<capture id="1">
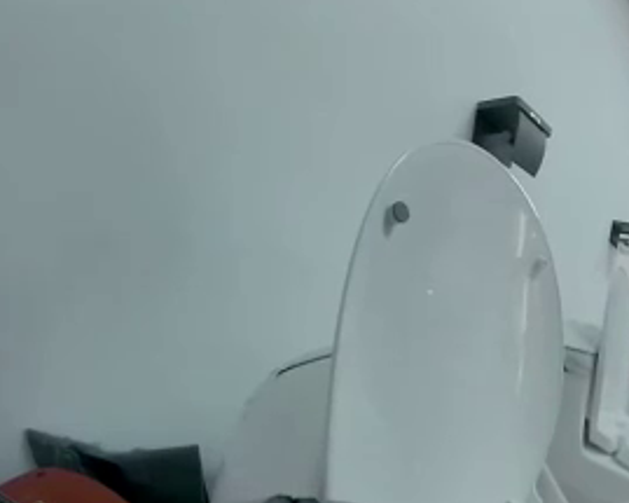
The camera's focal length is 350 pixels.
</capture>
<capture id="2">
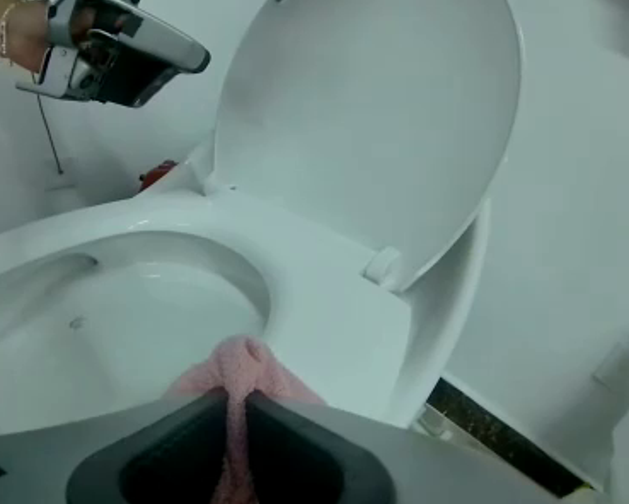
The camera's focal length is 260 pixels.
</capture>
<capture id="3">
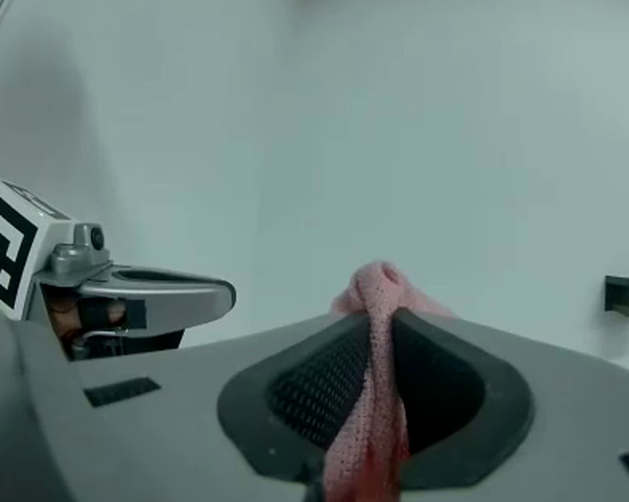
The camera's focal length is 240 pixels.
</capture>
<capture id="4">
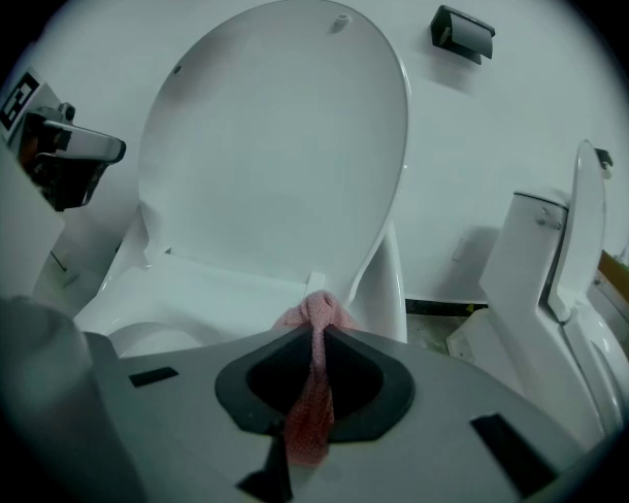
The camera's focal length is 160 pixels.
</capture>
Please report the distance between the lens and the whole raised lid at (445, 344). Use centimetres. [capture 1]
roughly 28.0 centimetres
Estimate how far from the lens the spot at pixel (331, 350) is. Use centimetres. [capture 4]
roughly 9.1 centimetres
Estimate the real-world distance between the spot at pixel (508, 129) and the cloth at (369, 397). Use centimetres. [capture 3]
roughly 71.2 centimetres
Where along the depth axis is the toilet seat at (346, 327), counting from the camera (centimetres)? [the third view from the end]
roughly 17.2 centimetres
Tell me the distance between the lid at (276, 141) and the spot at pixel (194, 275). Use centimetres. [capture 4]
roughly 17.3 centimetres
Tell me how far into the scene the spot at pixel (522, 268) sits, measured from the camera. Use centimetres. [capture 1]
roughly 37.8 centimetres
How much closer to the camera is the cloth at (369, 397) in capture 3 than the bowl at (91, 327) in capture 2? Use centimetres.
12.1 centimetres
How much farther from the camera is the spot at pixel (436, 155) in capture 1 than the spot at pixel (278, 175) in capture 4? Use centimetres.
15.0 centimetres
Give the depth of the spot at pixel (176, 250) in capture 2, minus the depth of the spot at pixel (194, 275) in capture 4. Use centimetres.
14.8 centimetres
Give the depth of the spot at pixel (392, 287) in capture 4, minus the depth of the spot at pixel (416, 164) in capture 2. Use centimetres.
-12.5 centimetres
